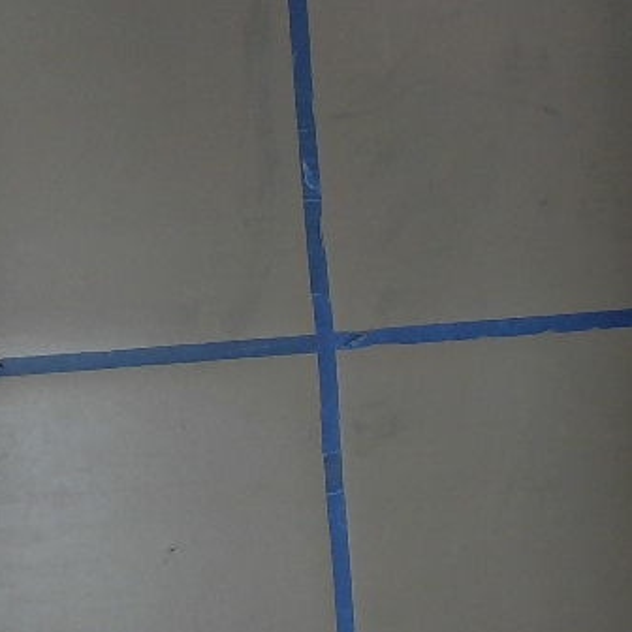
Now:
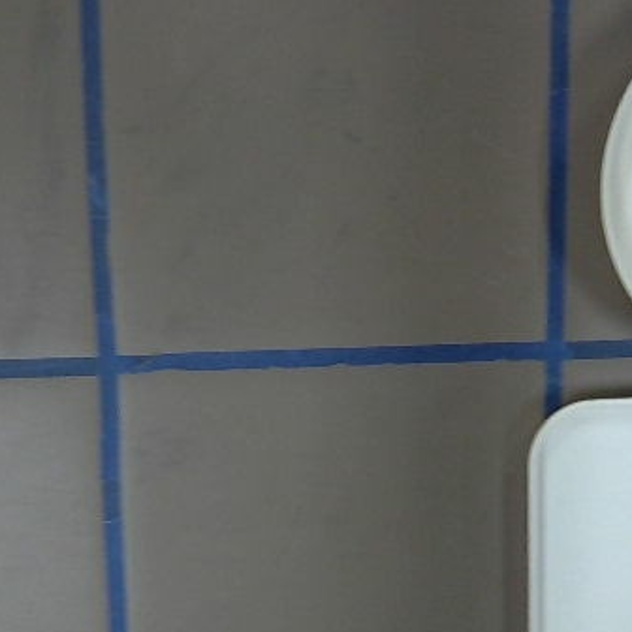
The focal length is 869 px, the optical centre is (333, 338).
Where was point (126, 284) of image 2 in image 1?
[342, 264]
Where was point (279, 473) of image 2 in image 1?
[492, 440]
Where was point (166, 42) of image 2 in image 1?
[373, 32]
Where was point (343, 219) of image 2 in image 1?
[545, 190]
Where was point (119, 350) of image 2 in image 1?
[336, 327]
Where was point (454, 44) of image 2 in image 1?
out of view
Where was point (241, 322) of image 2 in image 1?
[451, 295]
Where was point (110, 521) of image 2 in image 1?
[331, 494]
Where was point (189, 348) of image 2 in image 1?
[402, 323]
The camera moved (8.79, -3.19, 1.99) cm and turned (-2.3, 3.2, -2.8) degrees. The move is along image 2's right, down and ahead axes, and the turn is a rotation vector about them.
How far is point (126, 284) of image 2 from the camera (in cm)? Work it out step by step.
Match in image 1: (342, 264)
Lens distortion: small
Corrected for the turn = (342, 264) rotated by (2.3, -3.2, 2.8) degrees = (298, 228)
Parallax in x = 298 - 126 = 172 px
Pixels from centre = 298 - 333 = -35 px
Depth = (focal length · move right - pixels from centre · move ahead) / parallax = (869 · 8.79 - (-35) · 1.99) / 172 = (7638.51 - (-69.65)) / 172 = 7708.16 / 172 = 44.8 cm
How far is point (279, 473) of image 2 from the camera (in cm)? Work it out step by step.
Match in image 1: (492, 440)
Lens distortion: small
Corrected for the turn = (492, 440) rotated by (2.3, -3.2, 2.8) degrees = (438, 410)
Parallax in x = 438 - 279 = 159 px
Pixels from centre = 438 - 333 = 105 px
Depth = (focal length · move right - pixels from centre · move ahead) / parallax = (869 · 8.79 - 105 · 1.99) / 159 = (7638.51 - 208.95) / 159 = 7429.56 / 159 = 46.7 cm
